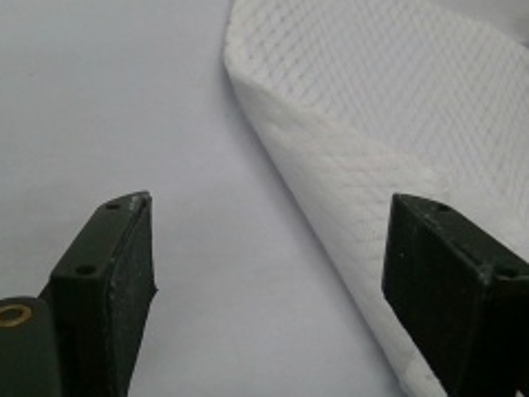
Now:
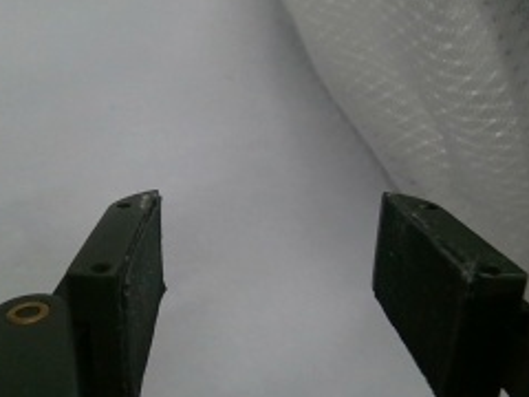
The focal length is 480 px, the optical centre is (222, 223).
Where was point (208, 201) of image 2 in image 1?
[317, 220]
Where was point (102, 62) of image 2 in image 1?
[215, 69]
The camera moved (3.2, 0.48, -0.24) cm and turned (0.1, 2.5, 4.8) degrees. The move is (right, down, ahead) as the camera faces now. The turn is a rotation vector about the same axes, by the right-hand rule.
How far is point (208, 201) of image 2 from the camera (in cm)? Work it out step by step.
In image 1: (317, 220)
Lens distortion: small
Corrected for the turn = (317, 220) rotated by (-0.1, -2.5, -4.8) degrees = (295, 214)
Parallax in x = 295 - 208 = 87 px
Pixels from centre = 295 - 222 = 73 px
Depth = (focal length * move right - pixels from centre * move ahead) / parallax = (480 * 3.2 - 73 * (-0.24)) / 87 = (1536 - (-17.52)) / 87 = 1553.52 / 87 = 17.9 cm
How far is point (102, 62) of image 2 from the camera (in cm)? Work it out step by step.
In image 1: (215, 69)
Lens distortion: small
Corrected for the turn = (215, 69) rotated by (-0.1, -2.5, -4.8) degrees = (181, 72)
Parallax in x = 181 - 102 = 79 px
Pixels from centre = 181 - 222 = -41 px
Depth = (focal length * move right - pixels from centre * move ahead) / parallax = (480 * 3.2 - (-41) * (-0.24)) / 79 = (1536 - 9.84) / 79 = 1526.16 / 79 = 19.3 cm
